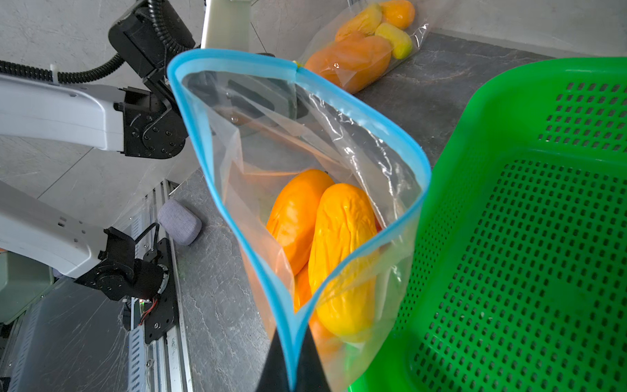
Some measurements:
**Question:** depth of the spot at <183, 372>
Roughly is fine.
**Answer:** 35 cm.

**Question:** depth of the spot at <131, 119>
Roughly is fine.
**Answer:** 24 cm.

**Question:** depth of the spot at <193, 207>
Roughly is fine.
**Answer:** 54 cm.

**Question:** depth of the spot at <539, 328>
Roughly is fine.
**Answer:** 24 cm.

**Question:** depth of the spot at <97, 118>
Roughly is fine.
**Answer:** 23 cm.

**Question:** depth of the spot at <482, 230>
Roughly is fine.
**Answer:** 29 cm.

